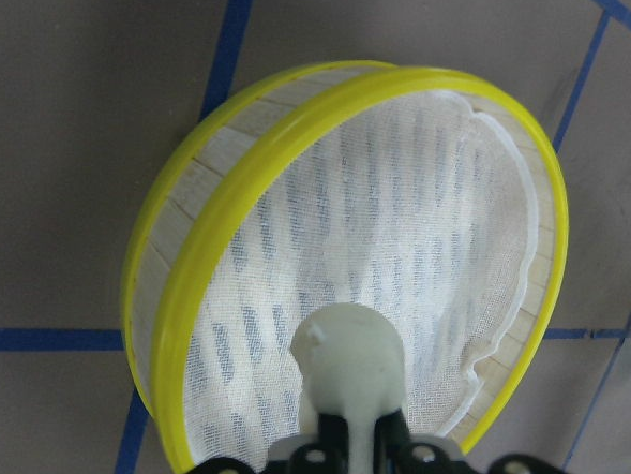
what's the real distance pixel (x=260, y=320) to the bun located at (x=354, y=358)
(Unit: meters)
About 0.076 meters, straight-line.
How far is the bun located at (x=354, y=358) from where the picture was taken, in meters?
The bun located at (x=354, y=358) sits about 0.147 meters away.
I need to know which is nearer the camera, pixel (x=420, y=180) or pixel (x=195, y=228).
Pixel (x=195, y=228).
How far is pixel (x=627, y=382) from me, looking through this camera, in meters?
It's 0.556 meters away.
